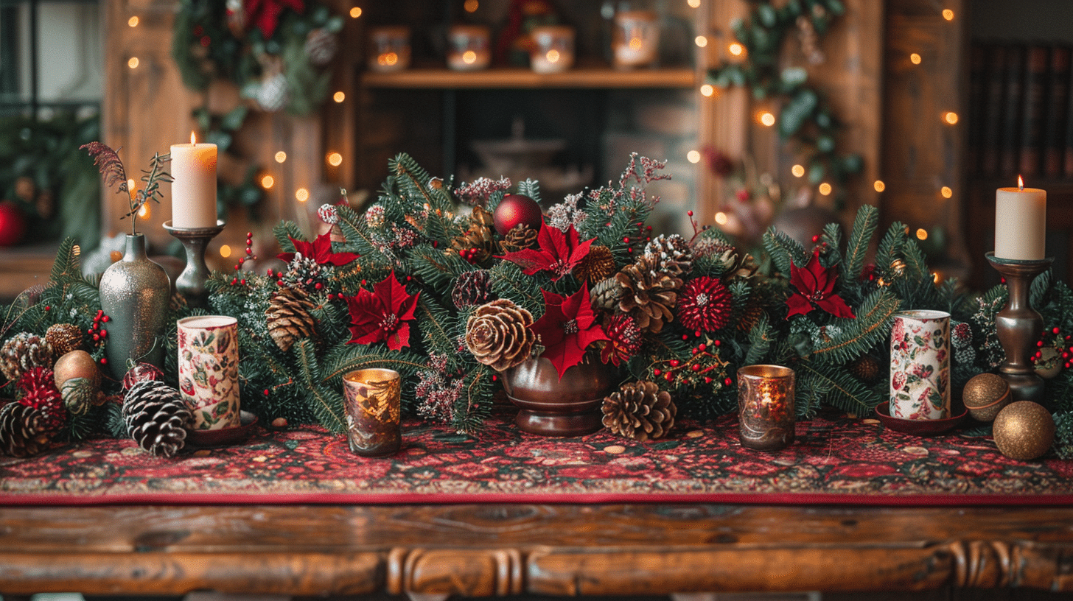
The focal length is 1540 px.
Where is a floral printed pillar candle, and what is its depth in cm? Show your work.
Location: (209, 370)
Edges: (205, 316), (214, 429)
Span in the image = √((214 - 205)² + (429 - 316)²) = 113 px
Real span ≈ 11.8 cm
Distance = focal length · real span / span in the image = 1540 · 11.8 / 113 = 160.8 cm
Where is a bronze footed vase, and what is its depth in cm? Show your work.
Location: (557, 396)
Edges: (506, 393), (602, 401)
Span in the image = √((602 - 506)² + (401 - 393)²) = 96 px
Real span ≈ 10.2 cm
Distance = focal length · real span / span in the image = 1540 · 10.2 / 96 = 163.6 cm
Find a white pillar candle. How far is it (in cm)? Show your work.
Location: (193, 185)
Edges: (192, 227), (193, 135)
Span in the image = √((193 - 192)² + (227 - 135)²) = 92 px
Real span ≈ 10.3 cm
Distance = focal length · real span / span in the image = 1540 · 10.3 / 92 = 172.4 cm
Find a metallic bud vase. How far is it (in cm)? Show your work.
Location: (134, 308)
Edges: (121, 377), (136, 234)
Span in the image = √((136 - 121)² + (377 - 234)²) = 144 px
Real span ≈ 15.6 cm
Distance = focal length · real span / span in the image = 1540 · 15.6 / 144 = 166.8 cm
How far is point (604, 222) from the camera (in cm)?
170.1
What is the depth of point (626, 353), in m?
1.614
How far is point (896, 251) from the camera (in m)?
1.767
